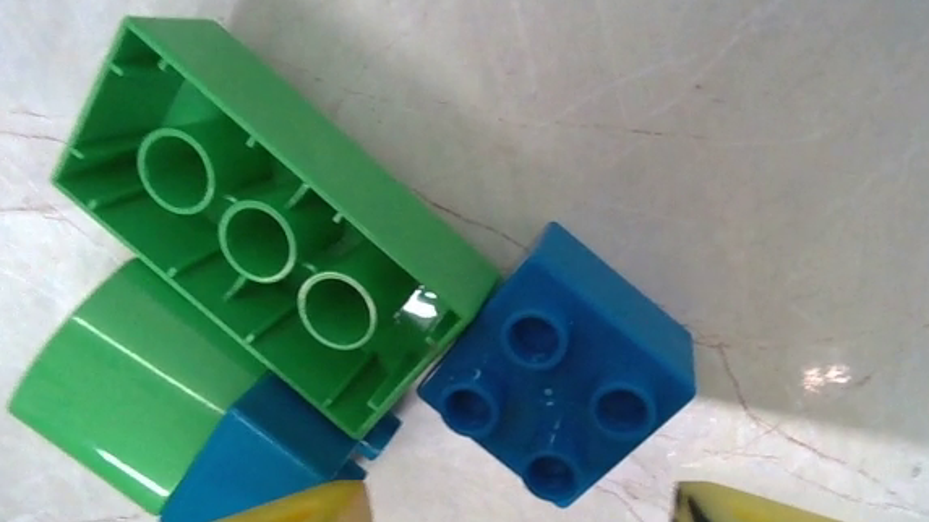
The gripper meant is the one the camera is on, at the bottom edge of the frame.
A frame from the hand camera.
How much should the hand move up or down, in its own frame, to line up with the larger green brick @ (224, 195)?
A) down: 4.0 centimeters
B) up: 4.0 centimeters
B
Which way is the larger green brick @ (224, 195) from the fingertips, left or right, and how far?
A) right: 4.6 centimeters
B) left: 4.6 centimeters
B
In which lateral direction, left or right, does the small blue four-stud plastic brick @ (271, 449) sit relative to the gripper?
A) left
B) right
A
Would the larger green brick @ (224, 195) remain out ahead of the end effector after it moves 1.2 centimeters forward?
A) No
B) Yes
B
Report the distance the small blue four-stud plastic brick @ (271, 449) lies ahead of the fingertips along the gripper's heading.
0.7 centimeters
